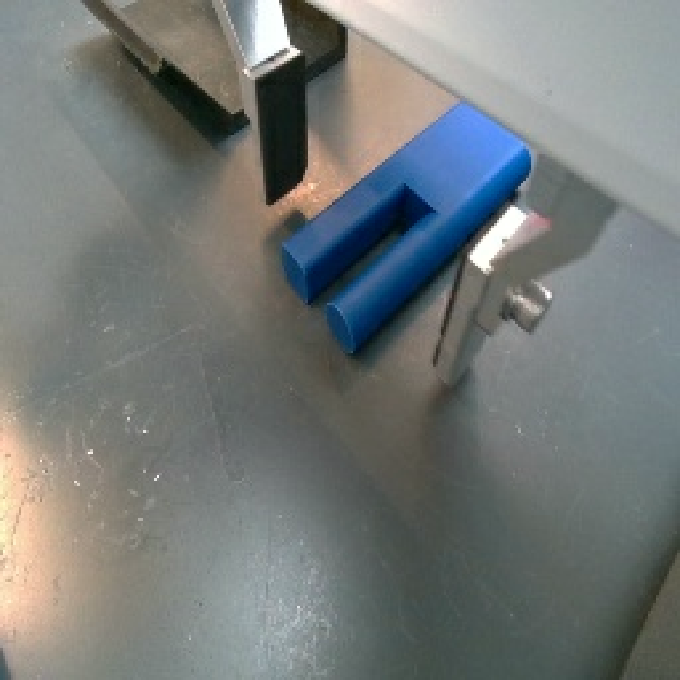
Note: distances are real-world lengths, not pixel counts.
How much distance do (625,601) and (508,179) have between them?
0.375 feet

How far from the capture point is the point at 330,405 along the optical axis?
136 millimetres

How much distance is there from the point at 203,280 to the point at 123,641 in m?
0.094

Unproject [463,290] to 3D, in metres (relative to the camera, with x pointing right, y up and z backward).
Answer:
(0.035, 0.010, -0.111)

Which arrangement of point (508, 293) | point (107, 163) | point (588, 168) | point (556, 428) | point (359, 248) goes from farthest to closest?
point (107, 163), point (359, 248), point (556, 428), point (508, 293), point (588, 168)

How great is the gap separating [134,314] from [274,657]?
0.103m

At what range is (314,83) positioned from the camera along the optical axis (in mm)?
220

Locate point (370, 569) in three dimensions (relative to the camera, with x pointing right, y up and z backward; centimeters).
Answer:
(1.0, -4.6, -11.3)

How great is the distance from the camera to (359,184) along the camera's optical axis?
0.159m

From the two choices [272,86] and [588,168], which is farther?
[272,86]

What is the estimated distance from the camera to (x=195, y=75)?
21.3 centimetres

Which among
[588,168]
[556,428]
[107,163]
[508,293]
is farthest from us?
[107,163]

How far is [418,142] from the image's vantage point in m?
0.170

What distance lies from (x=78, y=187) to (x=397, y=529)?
0.178 m

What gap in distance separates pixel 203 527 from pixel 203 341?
0.165 feet

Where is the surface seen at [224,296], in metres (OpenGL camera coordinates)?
(-0.041, 0.013, -0.157)

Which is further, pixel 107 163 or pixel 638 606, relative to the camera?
pixel 107 163

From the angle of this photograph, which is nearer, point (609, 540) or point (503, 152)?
point (609, 540)

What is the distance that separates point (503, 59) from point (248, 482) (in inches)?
4.04

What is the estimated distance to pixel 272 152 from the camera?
0.157 m

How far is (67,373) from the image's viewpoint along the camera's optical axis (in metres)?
0.144

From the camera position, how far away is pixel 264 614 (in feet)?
0.357

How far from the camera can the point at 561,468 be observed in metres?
0.124
